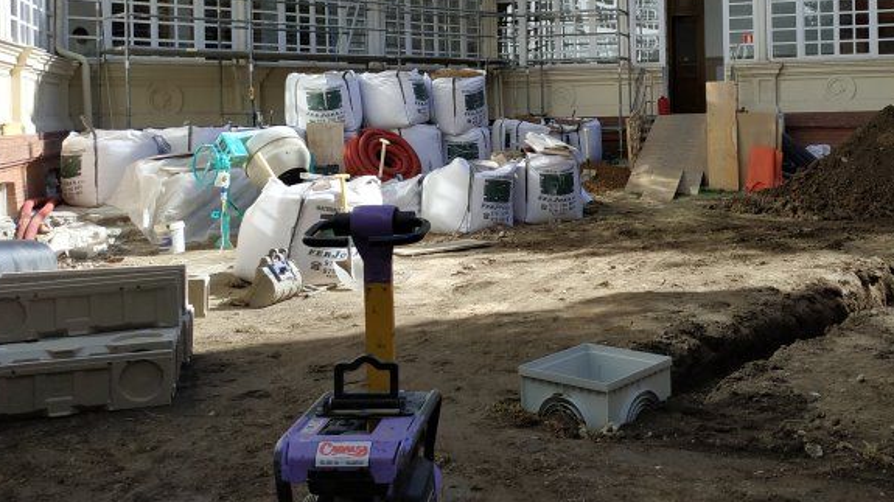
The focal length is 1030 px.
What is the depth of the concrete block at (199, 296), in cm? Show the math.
Opposite edges: (199, 275), (199, 317)
Real span ≈ 29.8 cm
Apparent span = 317 - 275 = 42 px
Distance = focal length * real span / apparent span = 1030 * 29.8 / 42 = 730.8 cm
